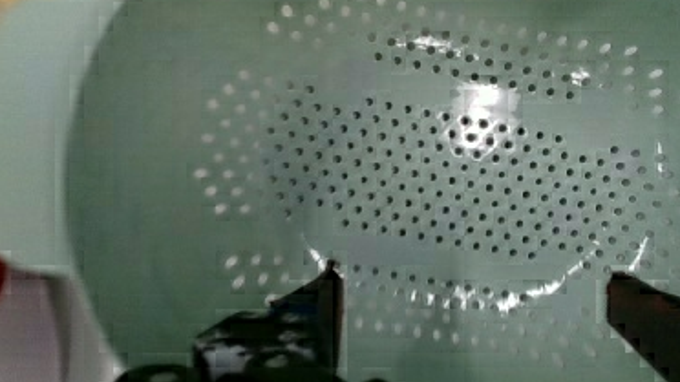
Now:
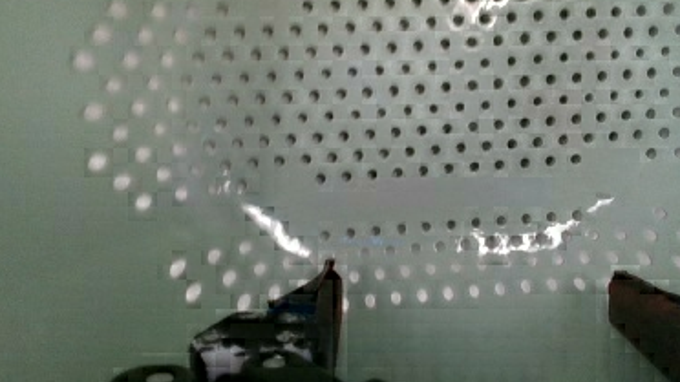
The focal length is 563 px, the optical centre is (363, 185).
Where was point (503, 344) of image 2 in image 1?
out of view
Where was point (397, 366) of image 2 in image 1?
out of view
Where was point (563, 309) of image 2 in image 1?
out of view
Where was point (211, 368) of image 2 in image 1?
on the gripper
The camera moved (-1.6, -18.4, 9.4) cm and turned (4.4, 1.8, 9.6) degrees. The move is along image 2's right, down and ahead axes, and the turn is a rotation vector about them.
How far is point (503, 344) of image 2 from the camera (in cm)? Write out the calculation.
Match in image 1: out of view, so can't triangulate
Estimated depth ≈ 18.0 cm
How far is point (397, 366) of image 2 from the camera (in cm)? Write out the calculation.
Match in image 1: out of view, so can't triangulate
Estimated depth ≈ 18.2 cm
